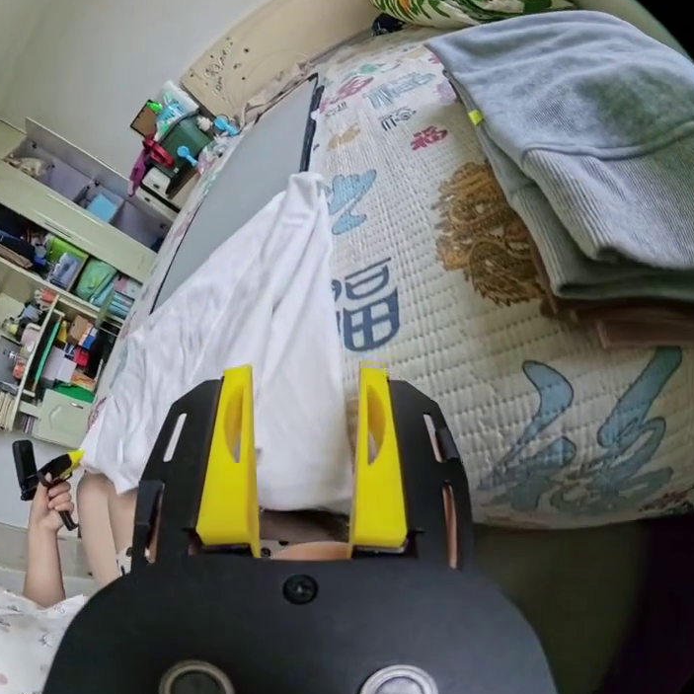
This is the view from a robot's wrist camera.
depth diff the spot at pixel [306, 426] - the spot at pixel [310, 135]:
-0.36 m.
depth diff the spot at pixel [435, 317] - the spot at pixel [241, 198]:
-0.38 m.
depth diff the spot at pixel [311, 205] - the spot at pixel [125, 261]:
-2.26 m.
